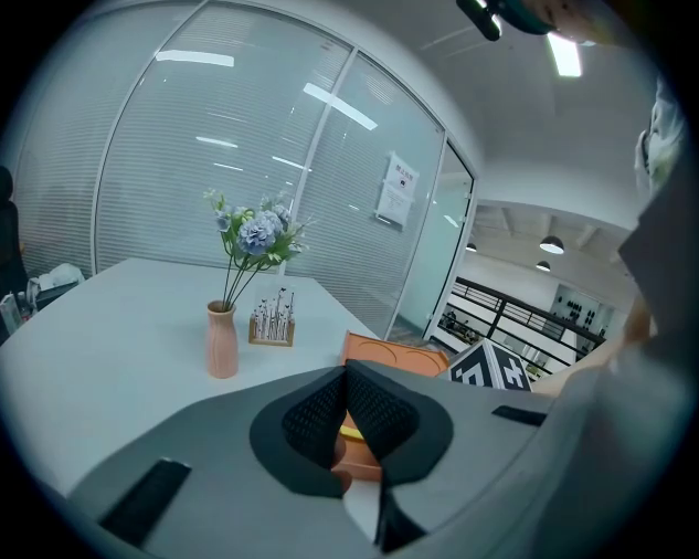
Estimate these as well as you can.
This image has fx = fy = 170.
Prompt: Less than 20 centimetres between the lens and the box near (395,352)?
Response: no

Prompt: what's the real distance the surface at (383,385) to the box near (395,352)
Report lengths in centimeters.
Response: 31.4

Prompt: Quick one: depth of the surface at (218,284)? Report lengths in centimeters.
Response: 55.1

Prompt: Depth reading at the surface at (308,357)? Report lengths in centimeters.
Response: 35.8

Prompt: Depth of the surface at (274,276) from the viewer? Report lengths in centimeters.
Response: 83.2

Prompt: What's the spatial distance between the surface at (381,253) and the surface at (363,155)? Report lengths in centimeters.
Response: 70.8

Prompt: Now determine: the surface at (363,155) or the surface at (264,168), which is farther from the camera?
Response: surface at (363,155)

